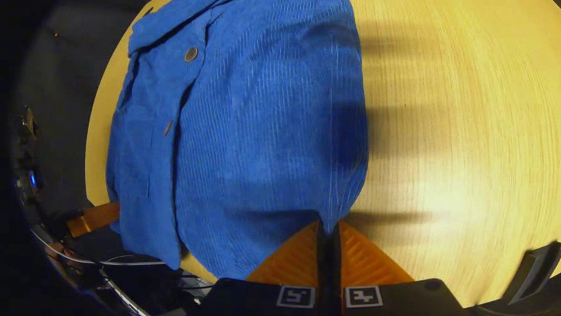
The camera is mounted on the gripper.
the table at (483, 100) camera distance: 4.3in
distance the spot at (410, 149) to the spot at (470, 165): 2.1in
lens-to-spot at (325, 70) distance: 6.0in
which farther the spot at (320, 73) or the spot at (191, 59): The spot at (191, 59)
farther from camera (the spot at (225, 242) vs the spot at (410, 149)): The spot at (225, 242)
